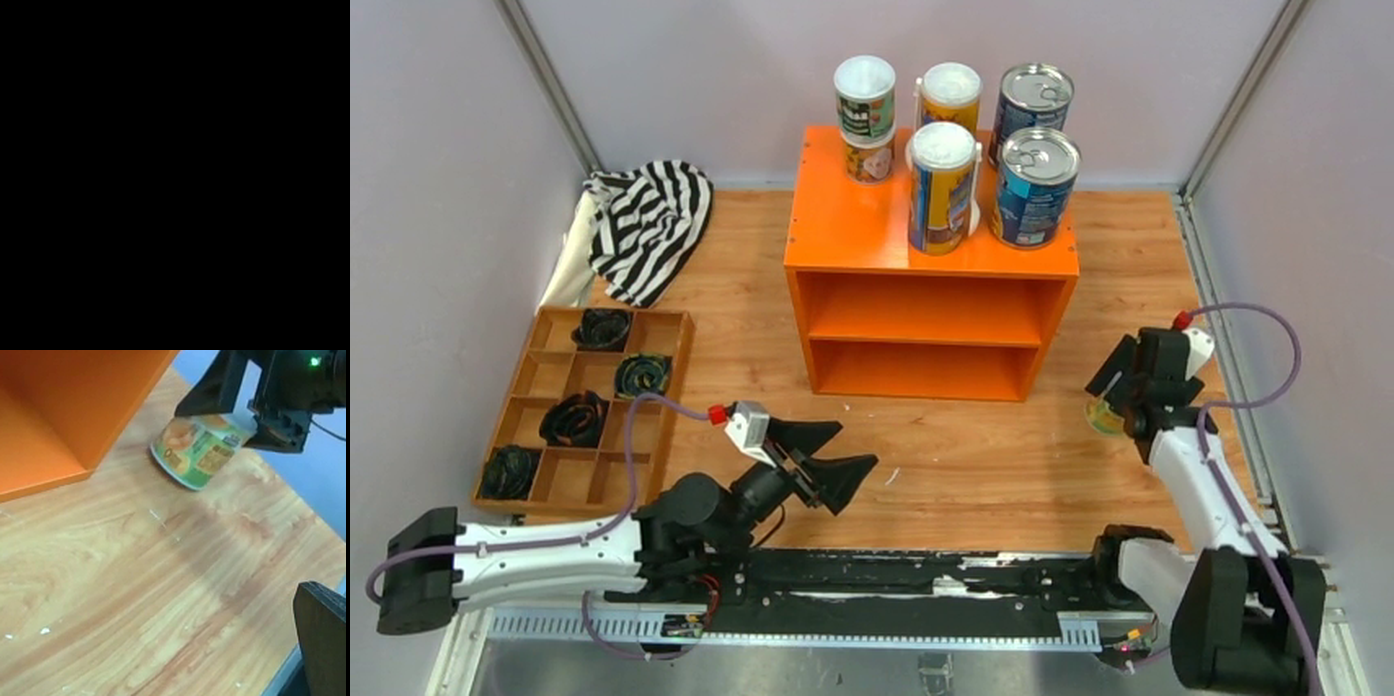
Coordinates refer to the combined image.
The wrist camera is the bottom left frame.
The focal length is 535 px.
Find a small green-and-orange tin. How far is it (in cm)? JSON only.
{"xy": [200, 451], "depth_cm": 53.4}
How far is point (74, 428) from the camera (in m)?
0.467
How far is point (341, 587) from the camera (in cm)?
62.1
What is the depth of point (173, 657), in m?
0.399
